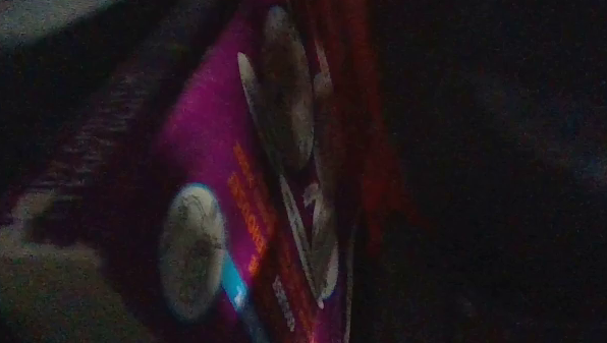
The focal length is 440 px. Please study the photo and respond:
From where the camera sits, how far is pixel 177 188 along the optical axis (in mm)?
71

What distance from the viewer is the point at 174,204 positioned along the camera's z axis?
7.0cm

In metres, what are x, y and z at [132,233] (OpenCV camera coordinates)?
(-0.024, 0.009, 0.062)

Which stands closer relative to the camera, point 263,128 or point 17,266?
point 17,266

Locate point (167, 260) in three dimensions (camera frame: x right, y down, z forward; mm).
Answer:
(-21, 14, 67)

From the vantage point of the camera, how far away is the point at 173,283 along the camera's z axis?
68mm

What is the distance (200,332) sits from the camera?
0.240ft

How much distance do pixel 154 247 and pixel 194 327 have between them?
0.053 ft

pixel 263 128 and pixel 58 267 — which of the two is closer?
pixel 58 267

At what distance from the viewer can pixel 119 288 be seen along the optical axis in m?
0.06

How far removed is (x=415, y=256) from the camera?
0.367ft

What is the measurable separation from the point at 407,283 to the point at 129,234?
0.08 metres

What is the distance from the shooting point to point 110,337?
6.5 cm

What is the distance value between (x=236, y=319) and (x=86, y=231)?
0.04m

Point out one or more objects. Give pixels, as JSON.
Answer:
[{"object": "purple printed box", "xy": [224, 180]}]

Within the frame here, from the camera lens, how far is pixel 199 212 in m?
0.08

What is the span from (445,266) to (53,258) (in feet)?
0.24
